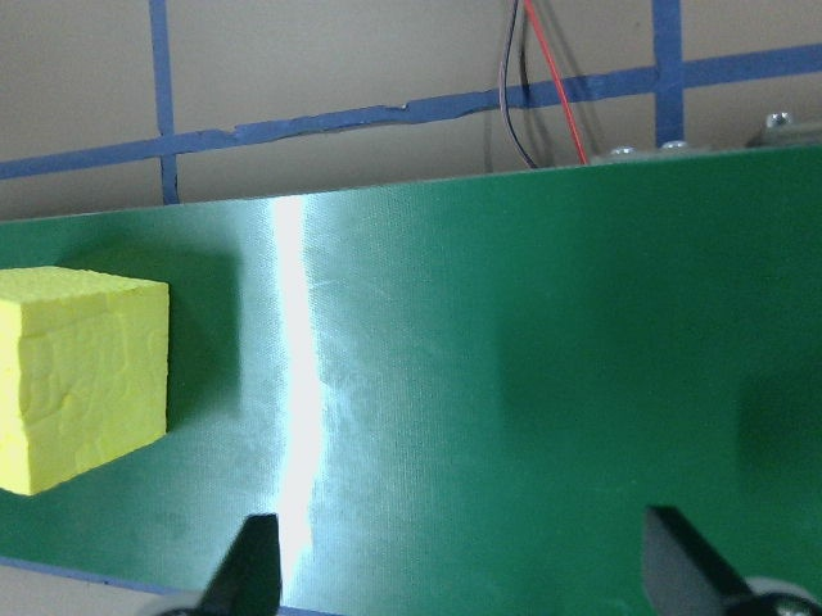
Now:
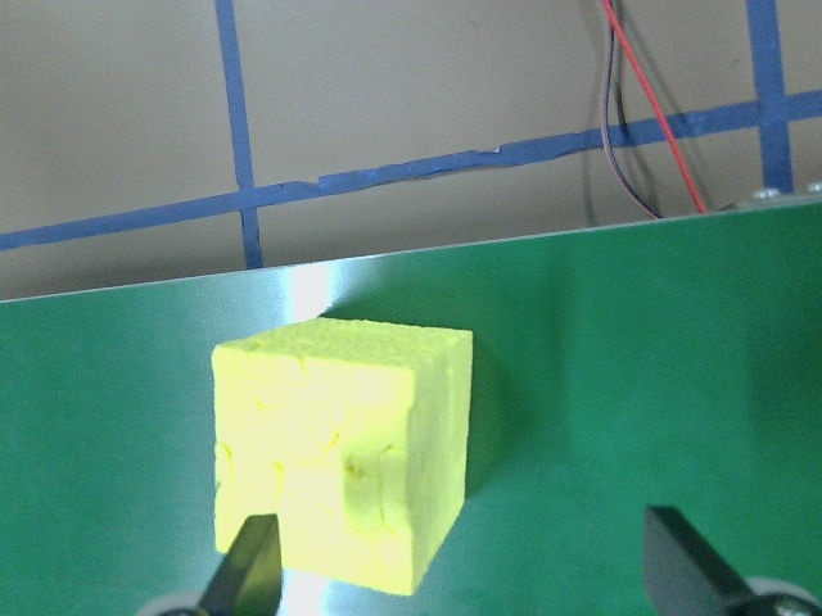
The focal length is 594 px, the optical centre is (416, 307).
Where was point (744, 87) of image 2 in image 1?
[643, 52]
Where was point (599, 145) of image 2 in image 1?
[498, 105]
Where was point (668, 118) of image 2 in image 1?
[566, 80]
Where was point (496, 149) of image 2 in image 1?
[403, 105]
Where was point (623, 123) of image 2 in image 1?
[525, 84]
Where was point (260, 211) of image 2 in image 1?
[178, 157]
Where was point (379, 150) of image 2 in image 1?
[293, 102]
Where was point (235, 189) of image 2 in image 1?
[156, 135]
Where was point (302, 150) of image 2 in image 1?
[220, 99]
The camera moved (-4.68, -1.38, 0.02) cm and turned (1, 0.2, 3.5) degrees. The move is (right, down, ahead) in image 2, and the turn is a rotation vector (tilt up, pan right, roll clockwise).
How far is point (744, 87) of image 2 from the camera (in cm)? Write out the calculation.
Match in image 1: (643, 52)
Lens distortion: small
Corrected for the turn = (643, 52) rotated by (-1, -0.2, -3.5) degrees = (623, 51)
Parallax in x = 623 − 744 = -121 px
Pixels from centre = 623 − 416 = 207 px
Depth = (focal length × move right − pixels from centre × move ahead) / parallax = (594 × (-4.68) − 207 × 0.02) / (-121) = (-2779.92 − 4.14) / (-121) = -2784.06 / (-121) = 23.0 cm
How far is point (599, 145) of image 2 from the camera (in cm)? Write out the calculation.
Match in image 1: (498, 105)
Lens distortion: small
Corrected for the turn = (498, 105) rotated by (-1, -0.2, -3.5) degrees = (483, 112)
Parallax in x = 483 − 599 = -116 px
Pixels from centre = 483 − 416 = 67 px
Depth = (focal length × move right − pixels from centre × move ahead) / parallax = (594 × (-4.68) − 67 × 0.02) / (-116) = (-2779.92 − 1.34) / (-116) = -2781.26 / (-116) = 24.0 cm
